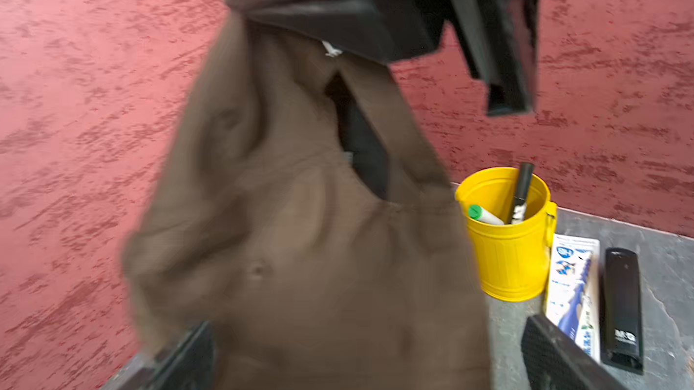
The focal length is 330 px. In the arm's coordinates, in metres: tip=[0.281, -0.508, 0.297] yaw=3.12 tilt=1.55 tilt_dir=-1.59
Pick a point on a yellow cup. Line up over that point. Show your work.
Yellow cup: at (509, 258)
Where the gripper would land: below the picture
Error right in the picture ≈ 0.094 m
Error up in the picture ≈ 0.199 m
Picture right, in the arm's axes = (cos(yaw), sin(yaw)) = (cos(3.12), sin(3.12)) = (-1.000, 0.022)
Picture up, in the arm's axes = (-sin(yaw), cos(yaw)) = (-0.022, -1.000)
Move = error right × picture right + error up × picture up = 0.094 × (-1.000, 0.022) + 0.199 × (-0.022, -1.000) = (-0.098, -0.197) m
Goal = tip + move = (0.281, -0.508) + (-0.098, -0.197) = (0.183, -0.705) m
Distance to move = √((-0.098)² + (-0.197)²) = 0.220 m
Lined up to begin with (within 0.02 m)? 0.220 ≥ 0.02, so no
